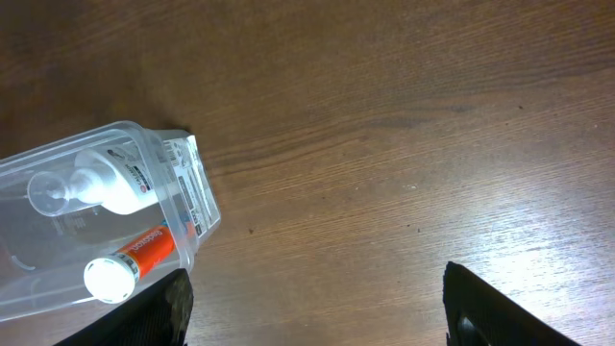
Does the white cap at (110,280) measure less than 0.6 inches from side to side? Answer yes or no.
Answer:
no
Find the distance between the white cap at (110,280) and the camera.
Answer:
around 8.0 inches
